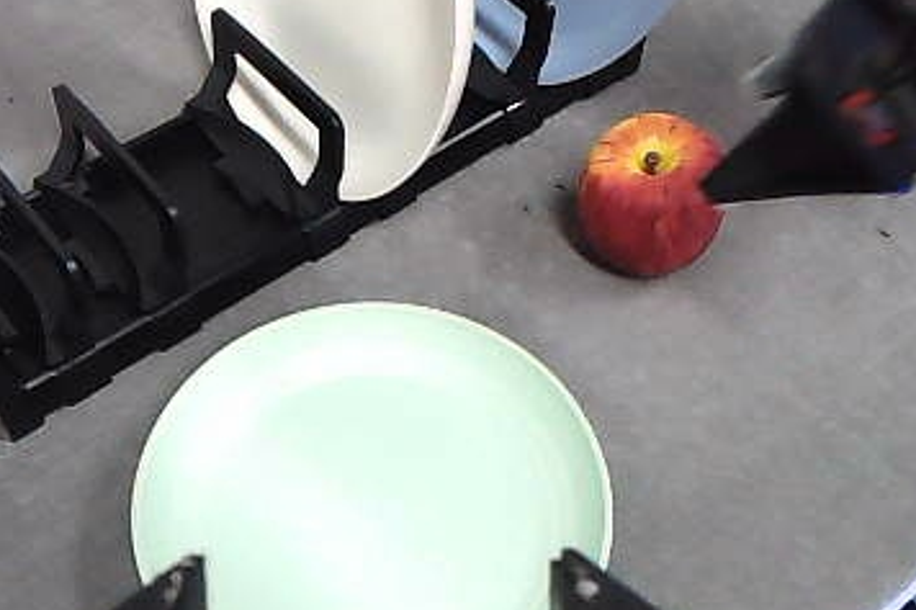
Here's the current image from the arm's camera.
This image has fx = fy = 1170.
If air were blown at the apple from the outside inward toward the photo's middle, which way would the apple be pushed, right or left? Left
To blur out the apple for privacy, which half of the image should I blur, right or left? Right
